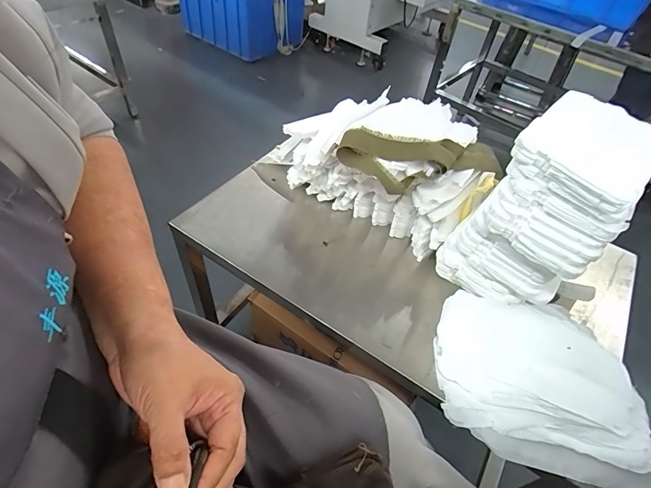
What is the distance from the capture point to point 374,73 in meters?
2.201

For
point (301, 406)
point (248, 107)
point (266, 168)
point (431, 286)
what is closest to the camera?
point (301, 406)

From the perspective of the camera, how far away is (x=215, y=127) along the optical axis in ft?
6.024

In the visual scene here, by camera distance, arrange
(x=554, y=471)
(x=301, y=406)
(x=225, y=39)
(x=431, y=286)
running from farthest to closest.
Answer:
(x=225, y=39), (x=431, y=286), (x=554, y=471), (x=301, y=406)

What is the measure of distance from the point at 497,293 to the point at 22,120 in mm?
551

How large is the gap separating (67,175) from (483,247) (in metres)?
0.478

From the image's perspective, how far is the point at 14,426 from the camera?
0.178 m

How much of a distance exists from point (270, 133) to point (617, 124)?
144.7cm

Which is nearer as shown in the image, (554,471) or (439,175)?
(554,471)

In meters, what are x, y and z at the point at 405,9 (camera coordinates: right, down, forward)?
(0.396, -1.167, 1.926)

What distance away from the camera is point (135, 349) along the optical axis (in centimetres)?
25.8

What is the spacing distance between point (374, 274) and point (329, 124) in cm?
26.9

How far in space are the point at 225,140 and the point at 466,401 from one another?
5.298ft

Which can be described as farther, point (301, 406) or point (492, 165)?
point (492, 165)

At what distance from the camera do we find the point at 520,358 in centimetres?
51.9

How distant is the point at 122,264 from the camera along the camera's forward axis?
0.944 feet

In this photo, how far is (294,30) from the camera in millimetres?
2136

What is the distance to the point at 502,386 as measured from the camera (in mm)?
478

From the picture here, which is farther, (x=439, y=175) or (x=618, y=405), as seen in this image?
(x=439, y=175)

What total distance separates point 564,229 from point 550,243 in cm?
2.2

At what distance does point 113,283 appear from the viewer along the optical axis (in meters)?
0.281

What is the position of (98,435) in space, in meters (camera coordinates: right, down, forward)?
(-0.147, 0.124, 0.250)

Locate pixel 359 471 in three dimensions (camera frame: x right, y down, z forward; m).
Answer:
(0.026, 0.175, 0.297)
